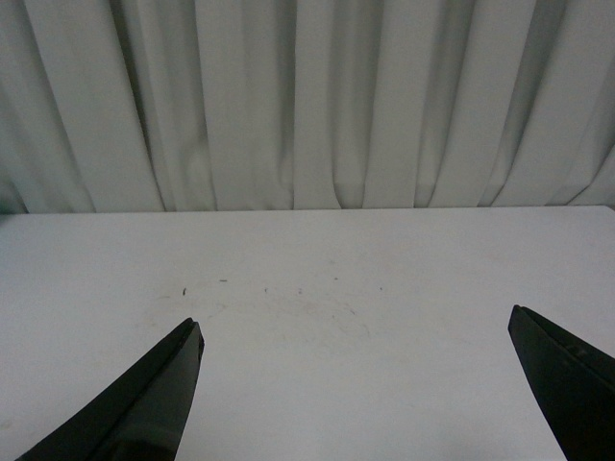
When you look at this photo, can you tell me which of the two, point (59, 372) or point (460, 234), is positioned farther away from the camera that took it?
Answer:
point (460, 234)
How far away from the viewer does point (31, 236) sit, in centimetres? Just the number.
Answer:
64.0
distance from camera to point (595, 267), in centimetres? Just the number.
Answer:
56.2
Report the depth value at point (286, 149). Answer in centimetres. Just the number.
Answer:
62.2
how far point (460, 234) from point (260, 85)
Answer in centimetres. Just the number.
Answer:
39.7
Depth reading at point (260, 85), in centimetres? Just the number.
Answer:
55.8
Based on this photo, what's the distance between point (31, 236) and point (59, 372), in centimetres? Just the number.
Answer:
33.4
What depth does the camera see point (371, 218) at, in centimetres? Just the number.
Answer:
67.8
